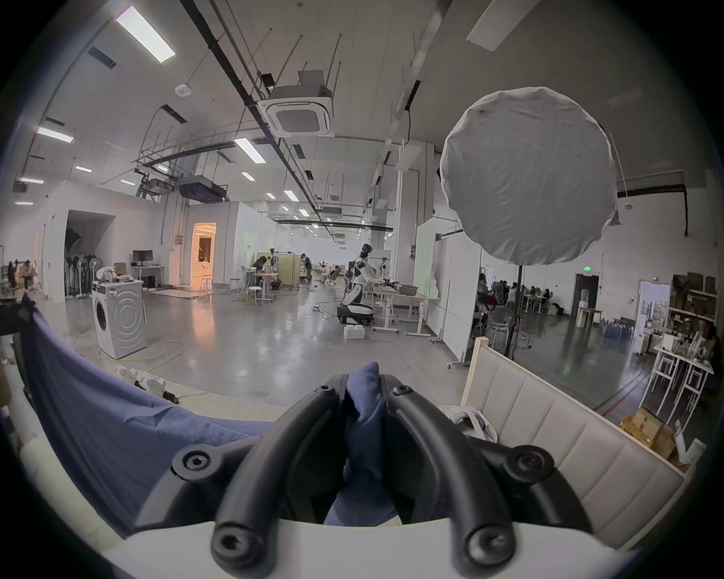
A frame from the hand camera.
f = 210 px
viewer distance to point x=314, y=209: 7.1 m.
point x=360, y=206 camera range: 7.5 m.
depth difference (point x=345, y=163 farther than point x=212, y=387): 4.9 m.
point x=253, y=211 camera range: 6.6 m.
